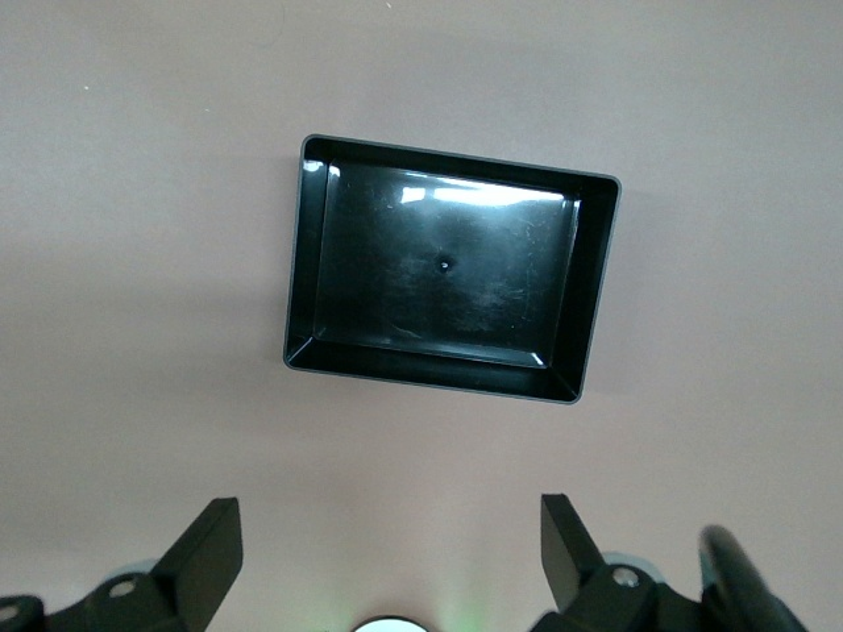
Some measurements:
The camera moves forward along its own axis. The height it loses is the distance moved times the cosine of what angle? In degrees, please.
About 10°
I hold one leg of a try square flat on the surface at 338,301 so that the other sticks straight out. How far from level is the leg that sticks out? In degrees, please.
About 89°
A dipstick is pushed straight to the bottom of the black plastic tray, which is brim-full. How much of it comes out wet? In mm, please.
About 93 millimetres
